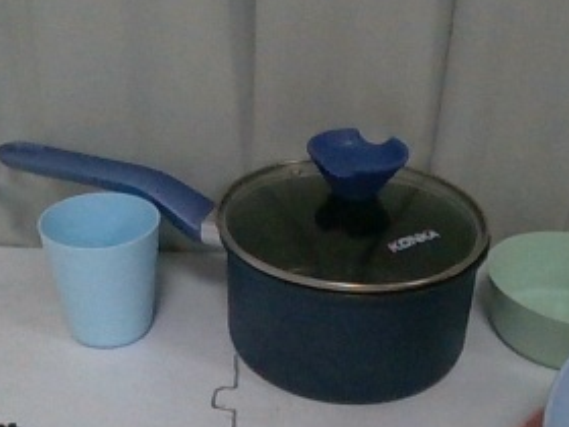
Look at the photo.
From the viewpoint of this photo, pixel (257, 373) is 20.4in away.
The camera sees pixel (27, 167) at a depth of 22.7in.
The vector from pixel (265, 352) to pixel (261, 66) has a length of 7.5in.
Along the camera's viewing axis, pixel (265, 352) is 19.7in out.
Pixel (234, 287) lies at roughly 19.9in from the camera.
